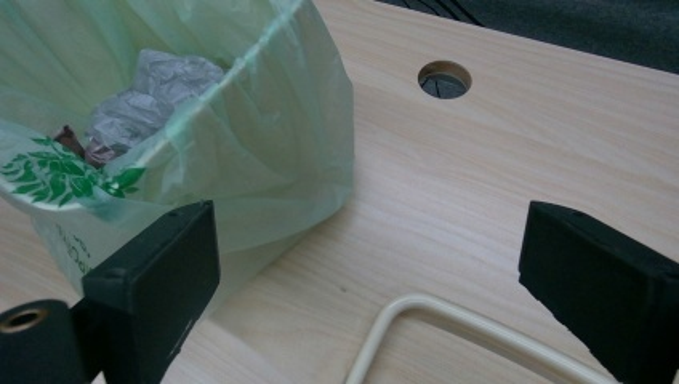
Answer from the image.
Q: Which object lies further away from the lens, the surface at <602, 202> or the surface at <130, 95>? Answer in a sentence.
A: Of the surface at <602, 202> and the surface at <130, 95>, the one sitting further away is the surface at <602, 202>.
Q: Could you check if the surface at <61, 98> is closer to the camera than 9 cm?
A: no
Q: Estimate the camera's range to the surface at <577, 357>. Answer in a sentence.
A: The distance between the lens and the surface at <577, 357> is 21.7 cm.
